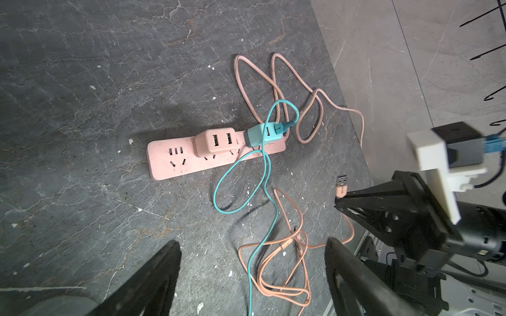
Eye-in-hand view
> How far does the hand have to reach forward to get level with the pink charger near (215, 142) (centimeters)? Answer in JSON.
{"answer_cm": 12.6}
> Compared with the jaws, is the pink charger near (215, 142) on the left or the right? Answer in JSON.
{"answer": "left"}
